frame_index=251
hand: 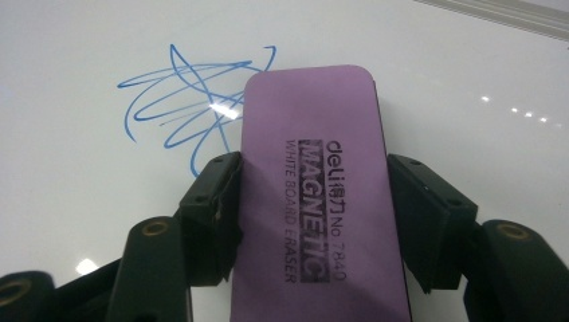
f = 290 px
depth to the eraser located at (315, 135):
9.3 centimetres
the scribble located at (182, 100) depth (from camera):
15.1 centimetres
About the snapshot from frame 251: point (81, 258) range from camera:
12.4 centimetres
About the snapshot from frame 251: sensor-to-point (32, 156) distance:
14.7 centimetres
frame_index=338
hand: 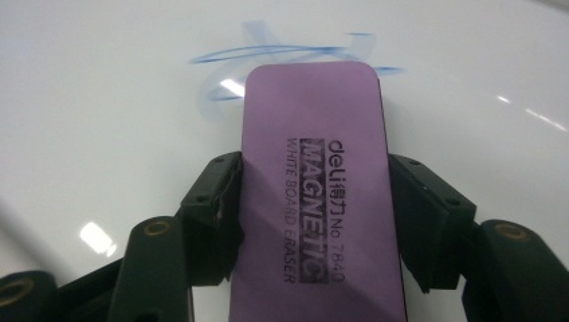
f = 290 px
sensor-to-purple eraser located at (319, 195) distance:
8.5 centimetres
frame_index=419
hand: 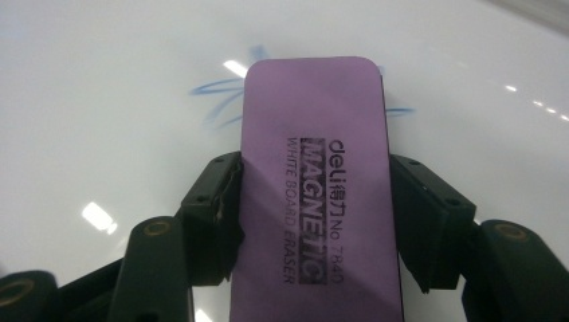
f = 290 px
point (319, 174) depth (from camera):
8.6 centimetres
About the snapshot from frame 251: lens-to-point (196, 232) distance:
7.0 centimetres
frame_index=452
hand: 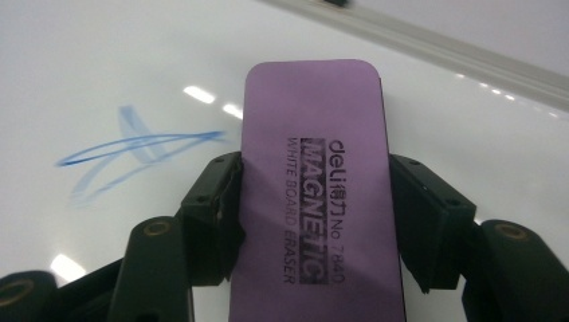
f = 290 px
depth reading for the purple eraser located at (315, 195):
8.5 centimetres
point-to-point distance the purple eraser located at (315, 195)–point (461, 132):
8.7 centimetres
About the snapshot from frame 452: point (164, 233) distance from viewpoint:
6.4 centimetres
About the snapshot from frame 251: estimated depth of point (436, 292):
10.2 centimetres
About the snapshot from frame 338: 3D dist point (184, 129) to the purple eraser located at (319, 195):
8.4 centimetres
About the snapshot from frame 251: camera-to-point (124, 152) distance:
14.2 centimetres
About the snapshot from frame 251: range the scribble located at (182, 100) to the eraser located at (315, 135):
8.8 centimetres
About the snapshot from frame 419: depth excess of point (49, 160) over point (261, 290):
5.6 centimetres
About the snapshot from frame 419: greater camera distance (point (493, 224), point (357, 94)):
point (357, 94)
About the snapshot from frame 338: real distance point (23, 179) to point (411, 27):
20.5 centimetres
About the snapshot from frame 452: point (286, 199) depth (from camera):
8.5 centimetres
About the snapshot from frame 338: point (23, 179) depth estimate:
13.7 centimetres
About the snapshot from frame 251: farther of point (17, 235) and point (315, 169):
point (17, 235)
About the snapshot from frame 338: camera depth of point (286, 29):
15.5 centimetres
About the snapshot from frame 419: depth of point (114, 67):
14.8 centimetres
